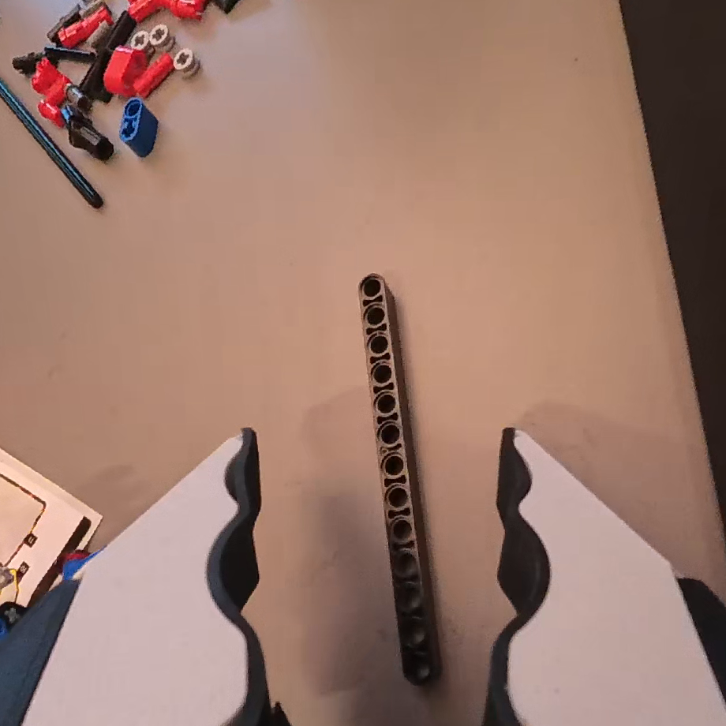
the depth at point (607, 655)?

About 7.1 cm.

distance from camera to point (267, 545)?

About 16.4 cm.

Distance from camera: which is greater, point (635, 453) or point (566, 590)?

Point (635, 453).

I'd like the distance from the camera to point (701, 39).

About 15.5 cm.

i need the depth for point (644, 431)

About 14.2 cm.

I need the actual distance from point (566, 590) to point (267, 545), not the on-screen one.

About 9.9 cm.

